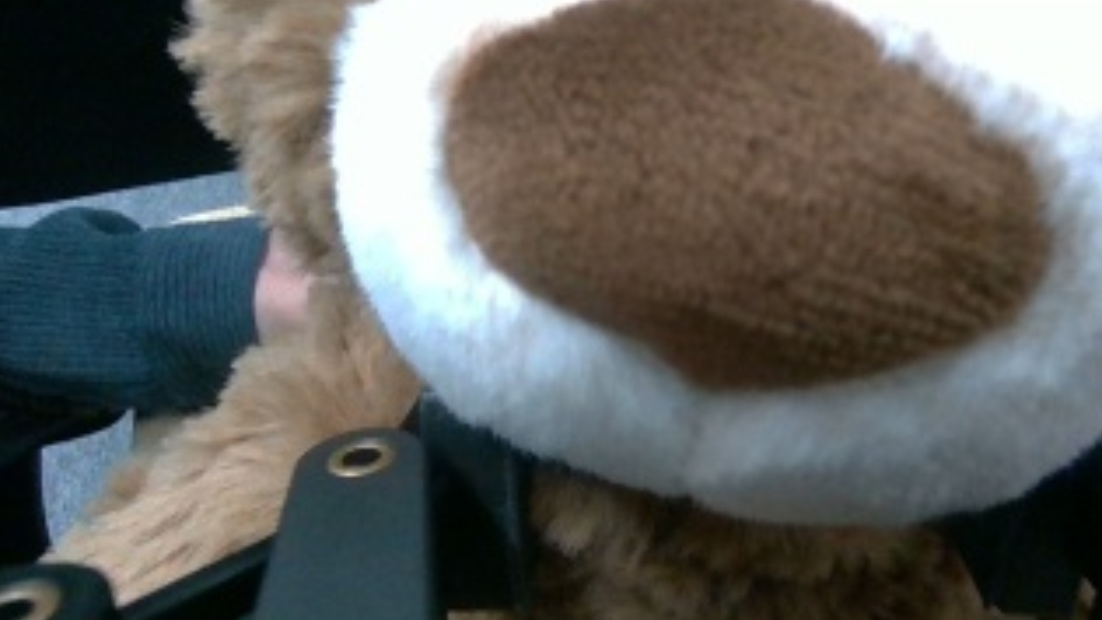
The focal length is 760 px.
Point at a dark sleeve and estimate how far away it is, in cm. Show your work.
Position in the image: (82, 306)
Opposite edges: (80, 400), (93, 211)
Size in pixels = sqrt((93 - 80)^2 + (400 - 211)^2) = 189 px
Physical size ≈ 7.5 cm
Distance = focal length * physical size / size in pixels = 760 * 7.5 / 189 = 30.2 cm
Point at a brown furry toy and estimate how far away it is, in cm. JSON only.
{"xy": [764, 169], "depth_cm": 5.2}
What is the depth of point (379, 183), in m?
0.062
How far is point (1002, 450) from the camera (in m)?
0.059
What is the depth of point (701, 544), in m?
0.081
